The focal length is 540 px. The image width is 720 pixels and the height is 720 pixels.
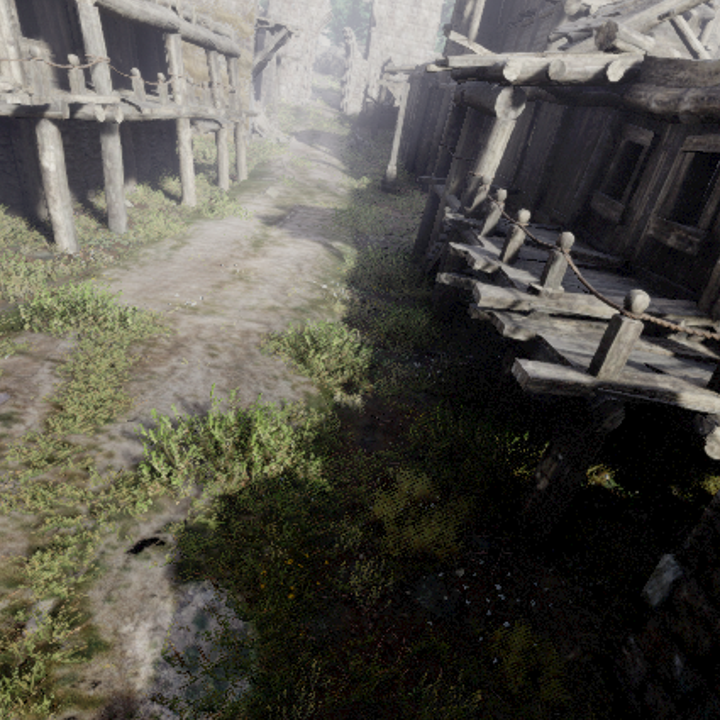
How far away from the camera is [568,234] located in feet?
21.5

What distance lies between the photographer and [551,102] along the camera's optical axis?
13726 mm

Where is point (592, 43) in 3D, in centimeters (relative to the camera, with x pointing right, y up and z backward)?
(580, 781, -1412)

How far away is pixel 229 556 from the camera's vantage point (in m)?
4.34

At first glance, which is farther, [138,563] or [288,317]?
[288,317]

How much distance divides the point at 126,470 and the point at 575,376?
13.8 ft

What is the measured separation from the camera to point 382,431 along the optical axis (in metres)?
7.04

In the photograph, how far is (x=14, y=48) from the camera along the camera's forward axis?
12.7 meters

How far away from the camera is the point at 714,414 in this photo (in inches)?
182

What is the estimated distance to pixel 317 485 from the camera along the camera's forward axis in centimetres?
566

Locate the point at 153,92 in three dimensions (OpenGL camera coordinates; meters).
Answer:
(-6.75, 8.66, -18.88)

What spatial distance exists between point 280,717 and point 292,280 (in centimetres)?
954

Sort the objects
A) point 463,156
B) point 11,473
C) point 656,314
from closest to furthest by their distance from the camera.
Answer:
1. point 11,473
2. point 656,314
3. point 463,156

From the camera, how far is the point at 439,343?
10.1m

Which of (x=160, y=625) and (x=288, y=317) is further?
(x=288, y=317)

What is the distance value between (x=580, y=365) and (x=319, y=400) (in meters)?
3.48

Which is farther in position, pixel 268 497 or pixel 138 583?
pixel 268 497

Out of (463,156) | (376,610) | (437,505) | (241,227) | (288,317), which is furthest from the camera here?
(241,227)

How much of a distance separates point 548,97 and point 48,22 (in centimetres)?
1242

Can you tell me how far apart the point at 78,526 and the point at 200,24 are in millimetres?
19323

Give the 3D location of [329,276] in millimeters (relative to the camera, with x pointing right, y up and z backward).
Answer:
(-699, 1868, -12849)

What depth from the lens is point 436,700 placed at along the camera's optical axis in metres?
3.56

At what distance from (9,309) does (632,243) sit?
988 cm
